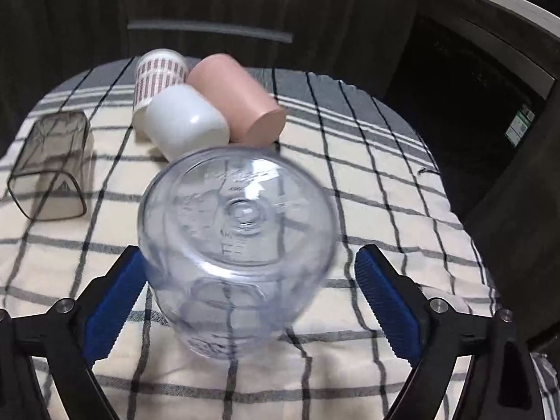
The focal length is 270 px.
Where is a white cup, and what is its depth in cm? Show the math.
Pixel: (181, 122)
Edges: (158, 147), (210, 103)
Apparent size = sqrt((210 - 158)**2 + (147 - 103)**2) = 68 px
Physical size ~ 6.1 cm
Depth = focal length * physical size / apparent size = 270 * 6.1 / 68 = 24.2 cm
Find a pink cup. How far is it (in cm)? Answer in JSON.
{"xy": [255, 118], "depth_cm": 25.5}
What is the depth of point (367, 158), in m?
0.320
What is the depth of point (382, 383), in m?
0.136
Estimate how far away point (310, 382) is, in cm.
13.7
